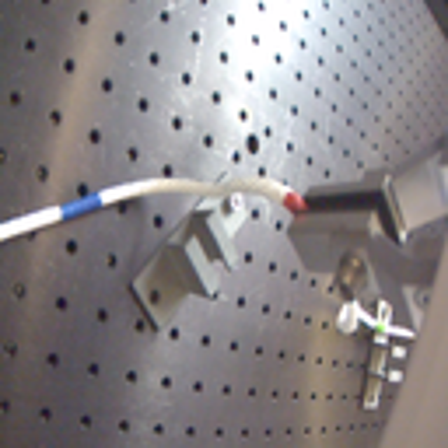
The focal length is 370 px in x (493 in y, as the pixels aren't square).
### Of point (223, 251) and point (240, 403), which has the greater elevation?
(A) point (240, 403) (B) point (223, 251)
(B)

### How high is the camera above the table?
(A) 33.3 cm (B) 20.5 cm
(B)

